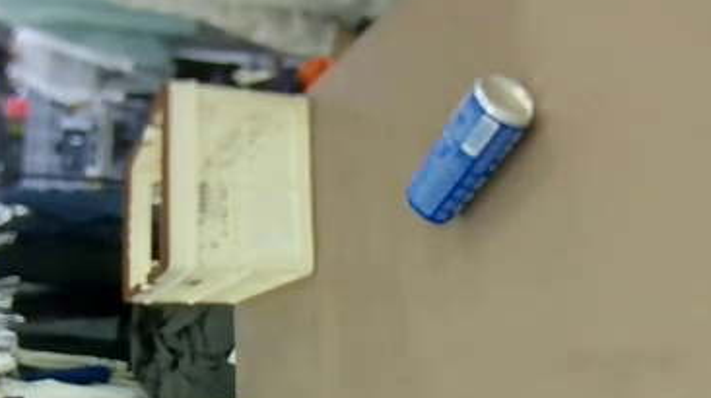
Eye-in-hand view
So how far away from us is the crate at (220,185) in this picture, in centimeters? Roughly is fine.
89 centimeters
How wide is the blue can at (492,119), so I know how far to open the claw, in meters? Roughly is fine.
0.05 meters
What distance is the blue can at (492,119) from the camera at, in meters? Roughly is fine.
0.49 meters
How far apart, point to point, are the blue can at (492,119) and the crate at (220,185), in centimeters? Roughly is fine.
46 centimeters
